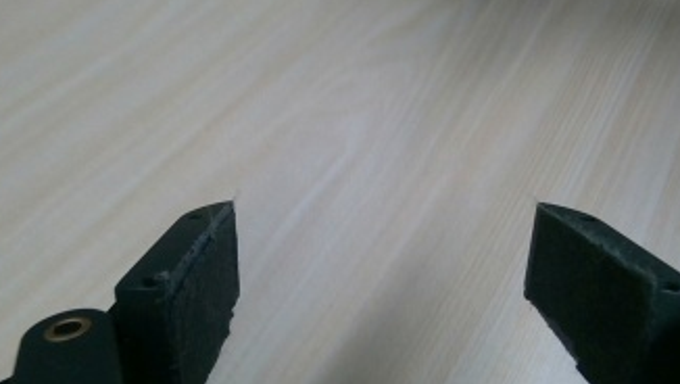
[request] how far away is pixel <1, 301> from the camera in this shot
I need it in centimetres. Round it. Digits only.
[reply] 17
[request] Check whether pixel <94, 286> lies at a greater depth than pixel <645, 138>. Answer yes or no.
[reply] No.
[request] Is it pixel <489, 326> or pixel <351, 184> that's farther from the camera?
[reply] pixel <351, 184>
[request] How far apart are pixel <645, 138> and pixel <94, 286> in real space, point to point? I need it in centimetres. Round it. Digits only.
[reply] 24
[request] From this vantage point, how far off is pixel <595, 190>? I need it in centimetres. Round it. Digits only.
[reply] 19
